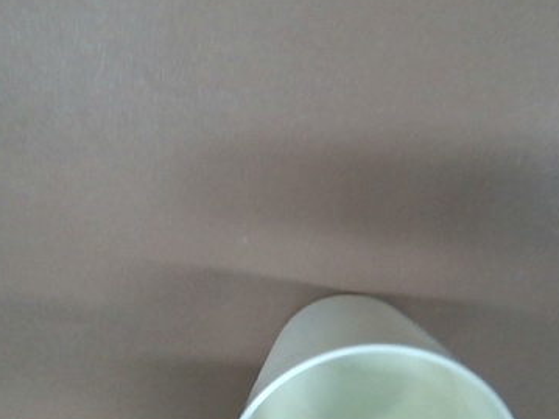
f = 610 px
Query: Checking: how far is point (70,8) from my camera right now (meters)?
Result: approximately 0.214 m
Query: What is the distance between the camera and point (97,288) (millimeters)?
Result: approximately 227 mm
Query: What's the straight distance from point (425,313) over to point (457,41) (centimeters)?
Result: approximately 9.9 cm
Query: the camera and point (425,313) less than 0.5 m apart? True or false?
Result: true
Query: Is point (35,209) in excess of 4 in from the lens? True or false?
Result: true
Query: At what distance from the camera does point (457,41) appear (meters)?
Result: approximately 0.213 m
